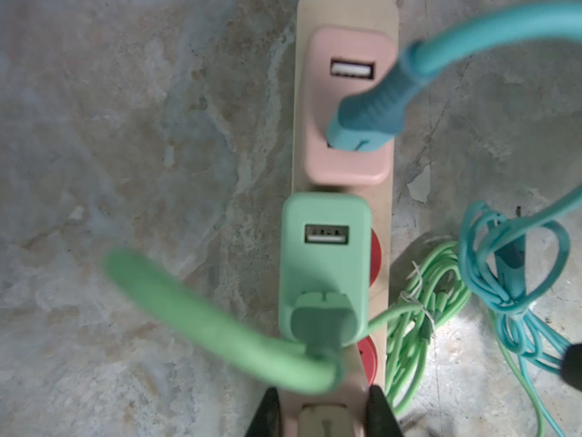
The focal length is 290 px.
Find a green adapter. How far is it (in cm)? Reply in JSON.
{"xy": [326, 221], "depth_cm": 9.5}
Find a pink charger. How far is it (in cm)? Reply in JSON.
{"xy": [349, 57], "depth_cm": 12.0}
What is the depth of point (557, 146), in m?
0.188
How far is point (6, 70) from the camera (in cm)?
14.0
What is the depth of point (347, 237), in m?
0.096
